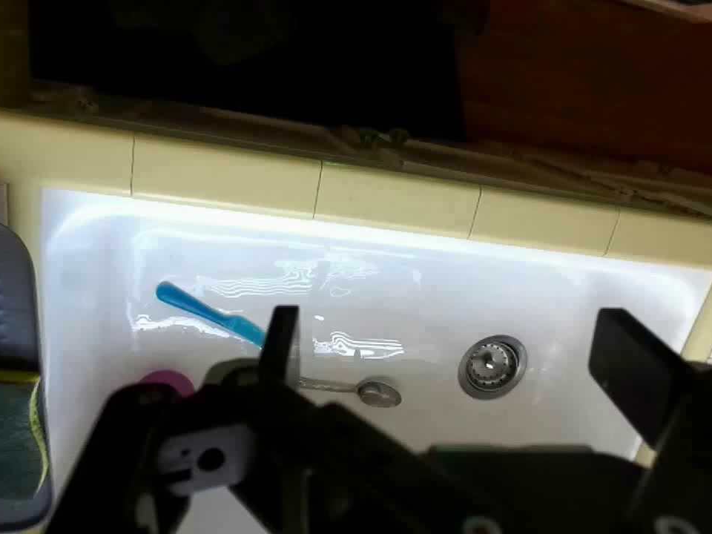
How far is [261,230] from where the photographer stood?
66.6 cm

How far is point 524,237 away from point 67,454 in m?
0.542

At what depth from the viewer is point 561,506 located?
0.277 feet

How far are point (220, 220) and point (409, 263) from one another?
0.296 m

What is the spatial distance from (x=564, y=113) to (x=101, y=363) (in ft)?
2.355

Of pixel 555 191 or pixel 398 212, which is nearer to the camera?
pixel 398 212

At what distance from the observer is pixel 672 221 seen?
0.600m

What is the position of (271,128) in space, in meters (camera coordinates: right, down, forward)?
(-0.093, -0.152, 0.597)

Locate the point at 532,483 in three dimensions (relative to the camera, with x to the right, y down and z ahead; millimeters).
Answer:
(29, 35, 89)

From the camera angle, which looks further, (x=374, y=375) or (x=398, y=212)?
(x=374, y=375)

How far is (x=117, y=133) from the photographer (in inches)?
16.99

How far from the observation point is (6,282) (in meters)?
0.411

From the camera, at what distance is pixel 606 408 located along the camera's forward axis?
827 millimetres

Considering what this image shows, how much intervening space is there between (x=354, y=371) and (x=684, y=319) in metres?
0.474

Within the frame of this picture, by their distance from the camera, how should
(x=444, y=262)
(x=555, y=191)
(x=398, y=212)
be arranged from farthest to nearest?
1. (x=444, y=262)
2. (x=555, y=191)
3. (x=398, y=212)

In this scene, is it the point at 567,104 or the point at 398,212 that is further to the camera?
the point at 567,104

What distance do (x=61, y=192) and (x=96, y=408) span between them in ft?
1.057

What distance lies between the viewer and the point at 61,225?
1.563 ft

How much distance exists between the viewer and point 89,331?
59.9 cm

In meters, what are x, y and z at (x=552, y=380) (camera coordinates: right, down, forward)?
(0.307, 0.177, 0.860)

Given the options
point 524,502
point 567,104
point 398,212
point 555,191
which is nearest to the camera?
point 524,502

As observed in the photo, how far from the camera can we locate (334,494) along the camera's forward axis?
0.086 metres

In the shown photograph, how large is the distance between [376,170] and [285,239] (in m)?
0.211
